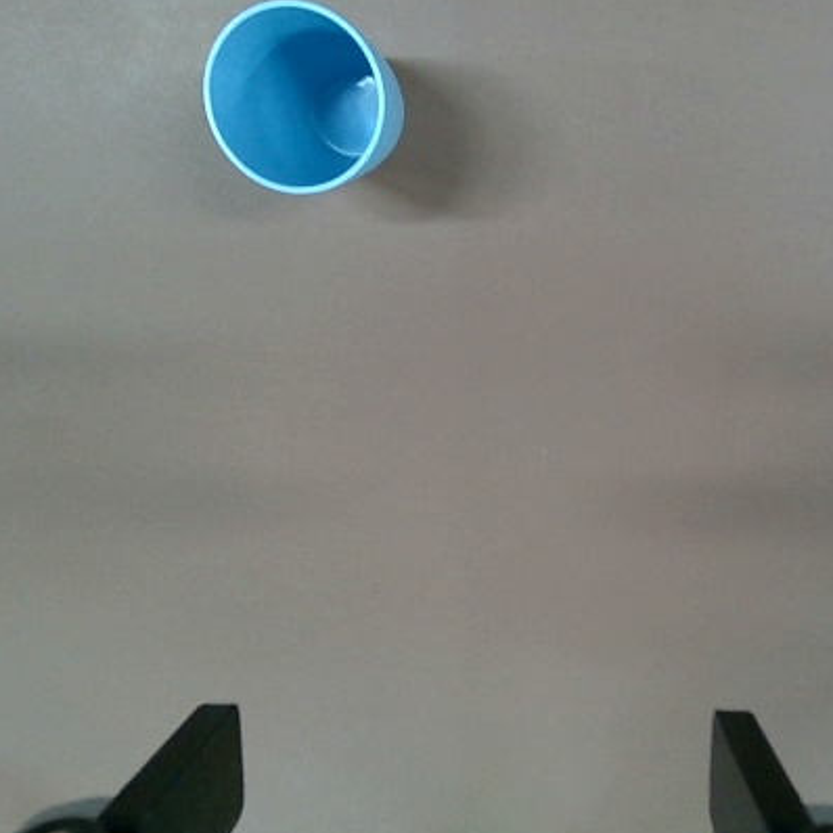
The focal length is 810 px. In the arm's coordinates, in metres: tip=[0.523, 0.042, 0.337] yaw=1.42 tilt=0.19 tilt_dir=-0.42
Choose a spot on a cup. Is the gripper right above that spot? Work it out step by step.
Cup: at (306, 109)
Where the gripper would land: (539, 368)
Offset right in the picture: about -0.122 m
Offset up in the picture: about 0.146 m
Picture right, in the arm's axes = (cos(yaw), sin(yaw)) = (cos(1.42), sin(1.42)) = (0.150, 0.989)
Picture up, in the arm's axes = (-sin(yaw), cos(yaw)) = (-0.989, 0.150)
Move = offset right * picture right + offset up * picture up = -0.122 * (0.150, 0.989) + 0.146 * (-0.989, 0.150) = (-0.163, -0.099) m
Target = tip + move = (0.523, 0.042) + (-0.163, -0.099) = (0.360, -0.057) m
Distance to move = sqrt((-0.163)^2 + (-0.099)^2) = 0.191 m
Lined up (within 0.02 m)? 0.191 >= 0.02, so no
